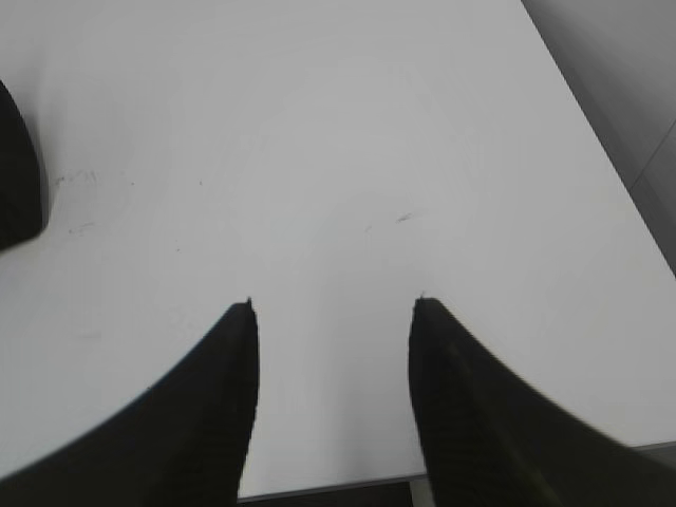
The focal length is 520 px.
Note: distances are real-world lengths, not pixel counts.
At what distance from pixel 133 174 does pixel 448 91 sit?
0.287 m

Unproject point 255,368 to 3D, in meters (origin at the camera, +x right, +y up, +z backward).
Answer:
(-0.019, -0.029, -0.114)

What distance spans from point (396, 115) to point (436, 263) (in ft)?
0.507

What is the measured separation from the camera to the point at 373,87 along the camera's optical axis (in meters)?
0.485

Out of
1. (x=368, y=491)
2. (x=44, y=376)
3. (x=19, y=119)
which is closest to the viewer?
(x=368, y=491)

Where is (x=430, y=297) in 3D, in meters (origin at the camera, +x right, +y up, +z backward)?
(0.063, -0.044, -0.362)

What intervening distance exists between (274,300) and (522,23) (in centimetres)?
38.2

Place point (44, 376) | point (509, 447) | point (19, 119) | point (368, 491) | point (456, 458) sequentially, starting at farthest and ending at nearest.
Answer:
point (19, 119) > point (44, 376) > point (368, 491) > point (456, 458) > point (509, 447)

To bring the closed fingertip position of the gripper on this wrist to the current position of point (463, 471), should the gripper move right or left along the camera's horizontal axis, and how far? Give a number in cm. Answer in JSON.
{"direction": "right", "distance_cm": 2.0}

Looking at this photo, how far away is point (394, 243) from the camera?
1.272 feet

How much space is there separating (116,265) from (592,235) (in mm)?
352

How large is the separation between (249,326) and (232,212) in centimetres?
31.3

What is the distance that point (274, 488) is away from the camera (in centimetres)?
29.9

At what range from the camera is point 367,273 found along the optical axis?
374 mm

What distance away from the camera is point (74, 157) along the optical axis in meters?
0.449

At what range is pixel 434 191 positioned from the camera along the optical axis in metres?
0.413

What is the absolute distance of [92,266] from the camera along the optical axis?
1.271 feet

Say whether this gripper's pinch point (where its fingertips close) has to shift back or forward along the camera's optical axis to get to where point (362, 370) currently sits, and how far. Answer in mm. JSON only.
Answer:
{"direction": "forward", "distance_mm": 214}

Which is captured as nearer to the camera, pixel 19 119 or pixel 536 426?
pixel 536 426

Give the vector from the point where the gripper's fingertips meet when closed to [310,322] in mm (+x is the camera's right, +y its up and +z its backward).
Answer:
(-20, -35, -234)

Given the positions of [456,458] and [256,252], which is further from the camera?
[256,252]

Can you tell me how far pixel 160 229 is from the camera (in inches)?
15.87

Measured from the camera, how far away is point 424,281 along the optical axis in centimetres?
36.9

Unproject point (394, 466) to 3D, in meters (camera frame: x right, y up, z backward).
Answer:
(0.031, -0.135, -0.303)

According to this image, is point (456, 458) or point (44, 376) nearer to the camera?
point (456, 458)

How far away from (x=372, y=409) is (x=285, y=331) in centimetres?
7.7

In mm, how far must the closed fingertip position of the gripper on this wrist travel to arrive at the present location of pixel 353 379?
222
